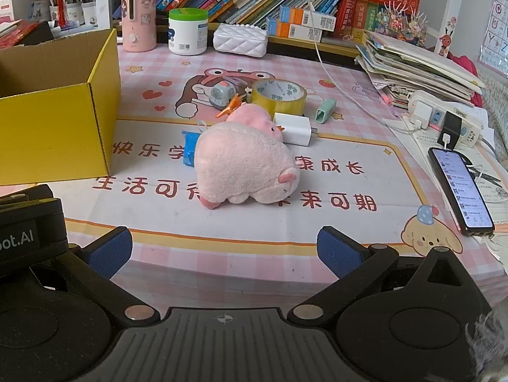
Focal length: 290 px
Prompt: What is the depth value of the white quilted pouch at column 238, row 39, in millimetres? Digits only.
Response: 629

